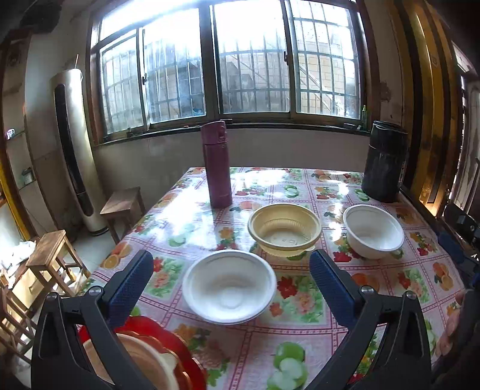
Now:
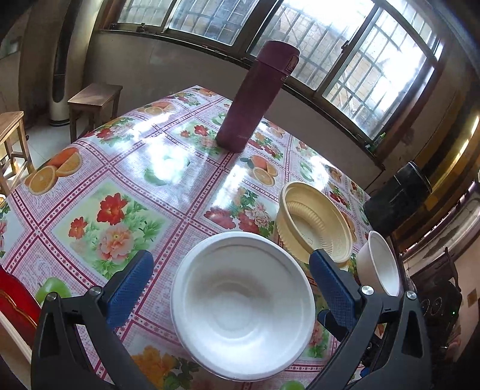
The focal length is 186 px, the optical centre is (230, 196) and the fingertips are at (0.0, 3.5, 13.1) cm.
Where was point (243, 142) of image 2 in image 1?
[228, 198]
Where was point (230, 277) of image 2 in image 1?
[224, 279]
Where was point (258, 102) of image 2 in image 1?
[219, 169]
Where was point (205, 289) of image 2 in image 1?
[210, 289]
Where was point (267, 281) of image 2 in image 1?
[248, 275]
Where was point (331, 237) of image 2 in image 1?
[310, 230]
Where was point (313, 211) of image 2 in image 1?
[290, 219]
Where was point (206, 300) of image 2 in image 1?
[212, 295]
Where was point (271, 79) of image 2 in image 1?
[216, 151]
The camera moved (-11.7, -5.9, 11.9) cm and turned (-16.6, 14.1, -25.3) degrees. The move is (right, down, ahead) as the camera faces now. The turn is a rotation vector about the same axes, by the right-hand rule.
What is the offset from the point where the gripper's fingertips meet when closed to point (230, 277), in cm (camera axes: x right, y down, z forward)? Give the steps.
Same point in image 1: (224, 279)
Lens distortion: small
With the camera's turn undone = (224, 279) rotated by (16.6, -14.1, 25.3) degrees = (157, 205)
Disparity in x = 157 − 230 = -73 px
Pixels from centre = 157 − 230 = -73 px
Depth = (focal length × move right − pixels from centre × move ahead) ÷ disparity = (186 × (-11.7) − (-73) × 11.9) ÷ (-73) = (-2176.2 − (-868.7)) ÷ (-73) = -1307.5 ÷ (-73) = 17.9 cm
Right of the camera ≈ 0.0 cm
Down from the camera ≈ 8.4 cm
Offset = (right, down, depth) − fingertips = (0.0, 8.4, 17.9) − (0.0, 3.5, 13.1) = (0.0, 4.9, 4.8) cm
Between the fingers? no
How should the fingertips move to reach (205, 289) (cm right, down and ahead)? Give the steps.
Same point in image 1: (210, 289)
Lens distortion: large, but it mostly cancels out here
With the camera's turn undone = (210, 289) rotated by (16.6, -14.1, 25.3) degrees = (140, 208)
Disparity in y = 208 − 289 = -81 px
Pixels from centre = 208 − 196 = 12 px
Depth = (focal length × move down − pixels from centre × move ahead) ÷ disparity = (186 × (-5.9) − 12 × 11.9) ÷ (-81) = (-1097.4 − 142.8) ÷ (-81) = -1240.2 ÷ (-81) = 15.3 cm
Right of the camera ≈ -2.3 cm
Down from the camera ≈ 8.5 cm
Offset = (right, down, depth) − fingertips = (-2.3, 8.5, 15.3) − (0.0, 3.5, 13.1) = (-2.3, 5.0, 2.2) cm
Between the fingers? no
